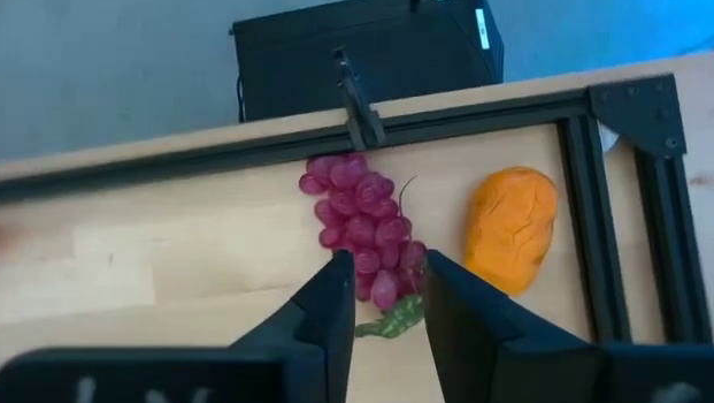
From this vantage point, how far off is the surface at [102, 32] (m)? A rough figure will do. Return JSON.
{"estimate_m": 1.16}
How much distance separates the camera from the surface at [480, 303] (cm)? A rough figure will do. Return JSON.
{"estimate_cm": 7}
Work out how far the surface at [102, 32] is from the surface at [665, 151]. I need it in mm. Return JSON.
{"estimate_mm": 1449}
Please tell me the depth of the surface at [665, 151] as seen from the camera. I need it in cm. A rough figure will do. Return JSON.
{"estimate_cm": 25}
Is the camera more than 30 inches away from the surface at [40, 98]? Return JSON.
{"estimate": true}
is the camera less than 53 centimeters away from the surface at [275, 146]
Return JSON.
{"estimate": true}
